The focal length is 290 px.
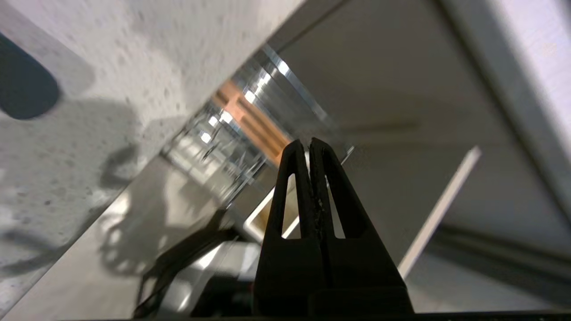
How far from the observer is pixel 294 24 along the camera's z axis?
19.21 inches

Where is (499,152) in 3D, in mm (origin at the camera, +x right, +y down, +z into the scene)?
(345, -19, 456)

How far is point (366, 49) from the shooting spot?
0.45 m

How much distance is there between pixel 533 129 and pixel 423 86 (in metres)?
0.15

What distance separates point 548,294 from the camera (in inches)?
23.62

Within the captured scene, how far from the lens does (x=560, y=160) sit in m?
0.38

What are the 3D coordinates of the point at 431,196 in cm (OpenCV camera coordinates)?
(21.1, 4.5, 41.0)

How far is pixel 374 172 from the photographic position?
1.800ft

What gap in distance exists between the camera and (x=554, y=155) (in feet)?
1.25

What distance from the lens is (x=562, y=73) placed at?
361mm

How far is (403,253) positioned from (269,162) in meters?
0.29

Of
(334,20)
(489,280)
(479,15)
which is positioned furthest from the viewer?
(489,280)

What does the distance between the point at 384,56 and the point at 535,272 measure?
60.6cm

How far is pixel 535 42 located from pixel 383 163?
0.912 feet

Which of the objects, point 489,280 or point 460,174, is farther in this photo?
point 489,280

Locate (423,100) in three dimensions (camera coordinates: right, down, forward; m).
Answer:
(0.227, -0.105, 0.466)

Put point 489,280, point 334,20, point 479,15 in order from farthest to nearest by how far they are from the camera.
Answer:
point 489,280 → point 334,20 → point 479,15

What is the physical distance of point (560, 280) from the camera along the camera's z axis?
596mm

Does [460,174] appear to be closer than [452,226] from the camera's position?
Yes

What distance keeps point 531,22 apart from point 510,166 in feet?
0.75

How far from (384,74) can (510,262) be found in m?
0.58

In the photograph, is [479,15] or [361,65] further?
[361,65]

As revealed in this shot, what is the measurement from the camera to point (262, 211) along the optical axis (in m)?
0.52
